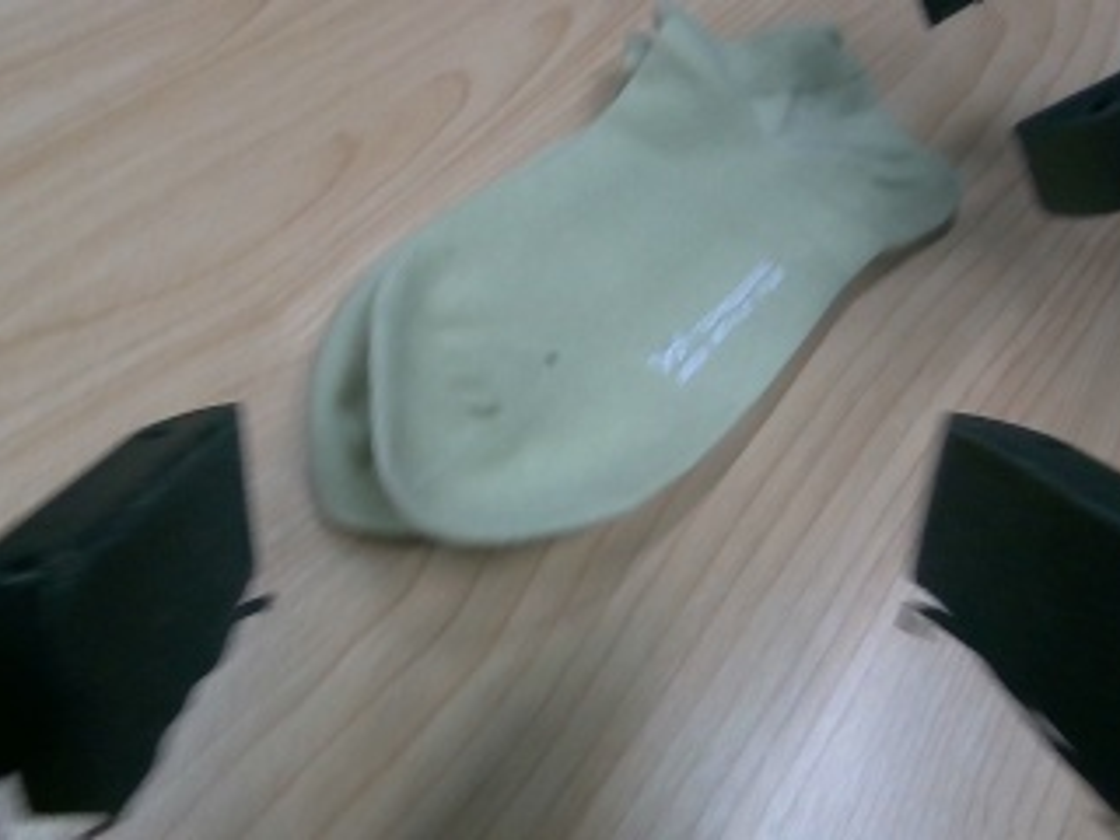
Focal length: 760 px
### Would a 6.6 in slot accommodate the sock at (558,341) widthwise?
Yes.

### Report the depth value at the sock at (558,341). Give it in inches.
Estimated at 6.9 in.

